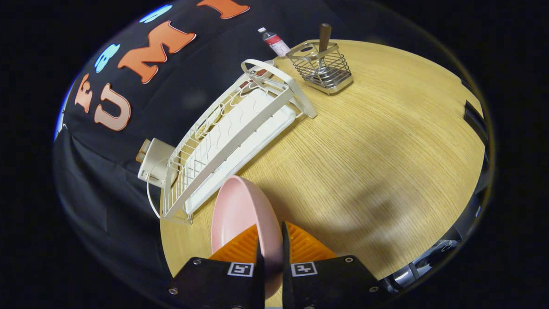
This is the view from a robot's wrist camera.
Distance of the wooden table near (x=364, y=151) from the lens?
170 mm
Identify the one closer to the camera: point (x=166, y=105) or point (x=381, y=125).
point (x=381, y=125)
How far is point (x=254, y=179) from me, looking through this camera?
258 mm
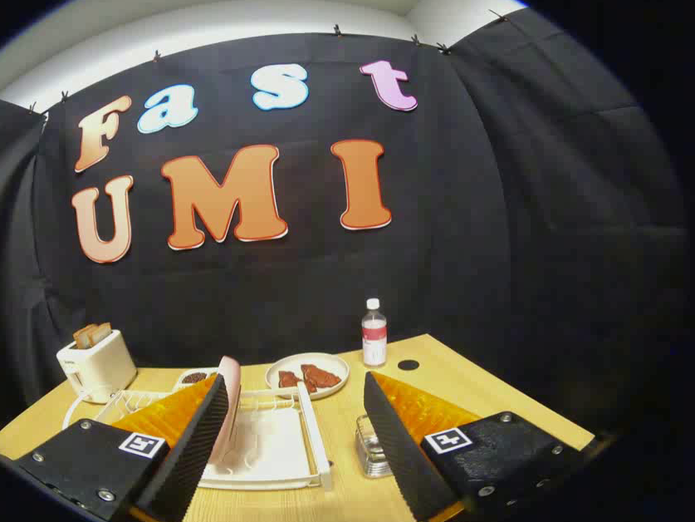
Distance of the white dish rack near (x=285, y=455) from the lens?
312 mm
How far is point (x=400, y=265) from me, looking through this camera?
799 mm
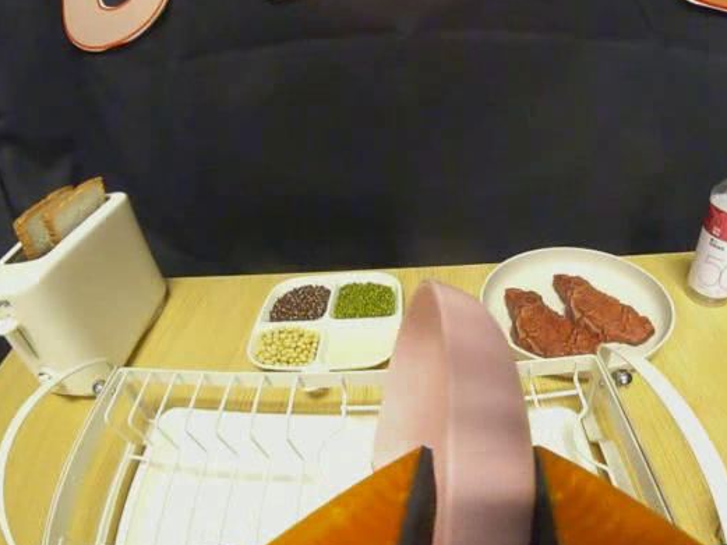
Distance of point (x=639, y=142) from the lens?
473 mm
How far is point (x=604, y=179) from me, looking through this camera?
513 mm
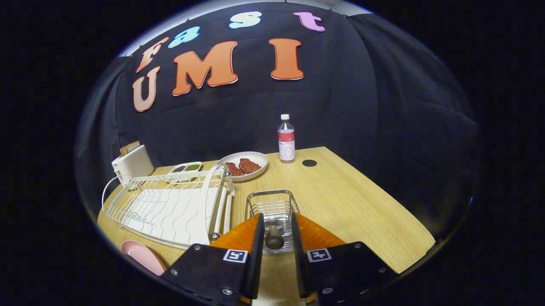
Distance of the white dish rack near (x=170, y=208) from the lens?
263 mm
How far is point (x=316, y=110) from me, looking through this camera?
615 mm
